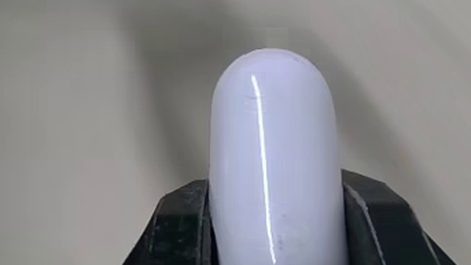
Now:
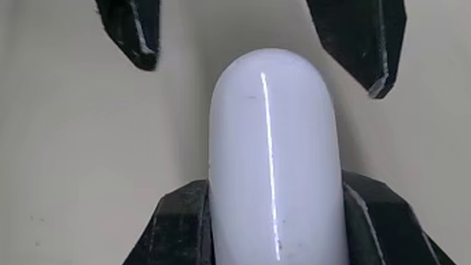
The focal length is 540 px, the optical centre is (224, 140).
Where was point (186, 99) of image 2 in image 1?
[153, 87]
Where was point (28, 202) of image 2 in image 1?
[20, 215]
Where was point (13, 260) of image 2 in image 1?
out of view
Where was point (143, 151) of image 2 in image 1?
[121, 144]
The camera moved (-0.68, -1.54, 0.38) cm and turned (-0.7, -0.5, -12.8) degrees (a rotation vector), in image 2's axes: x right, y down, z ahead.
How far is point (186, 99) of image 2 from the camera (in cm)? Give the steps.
Match in image 1: (153, 87)
Lens distortion: small
Without the rotation = (153, 87) rotated by (0.7, 0.5, 12.8) degrees = (172, 67)
Disparity in y = 67 - 99 = -32 px
Pixels from centre = 67 - 140 = -73 px
Depth = (focal length * move down - pixels from centre * move ahead) / disparity = (540 * (-1.54) - (-73) * 0.38) / (-32) = (-831.6 - (-27.74)) / (-32) = -803.86 / (-32) = 25.1 cm
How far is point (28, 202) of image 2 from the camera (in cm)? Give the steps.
Match in image 1: (20, 215)
Lens distortion: small
Without the rotation = (20, 215) rotated by (0.7, 0.5, 12.8) degrees = (15, 162)
Disparity in y = 162 - 202 = -40 px
Pixels from centre = 162 - 140 = 22 px
Depth = (focal length * move down - pixels from centre * move ahead) / disparity = (540 * (-1.54) - 22 * 0.38) / (-40) = (-831.6 - 8.36) / (-40) = -839.96 / (-40) = 21.0 cm
